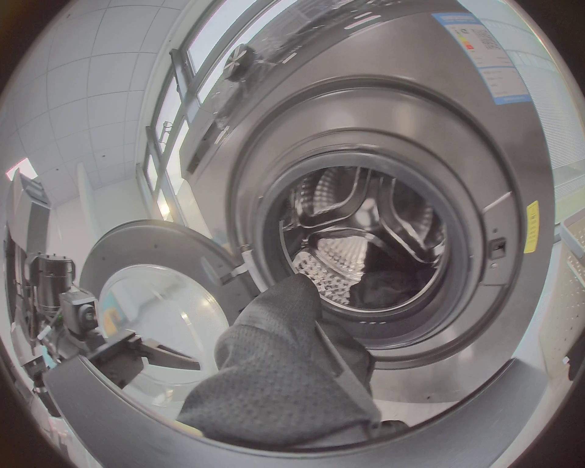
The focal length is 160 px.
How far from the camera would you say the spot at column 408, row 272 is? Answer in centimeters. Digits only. 34.5
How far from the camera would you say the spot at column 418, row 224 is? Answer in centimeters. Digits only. 37.0
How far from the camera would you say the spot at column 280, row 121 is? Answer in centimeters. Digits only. 17.1
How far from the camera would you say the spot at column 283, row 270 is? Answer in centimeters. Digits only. 33.0
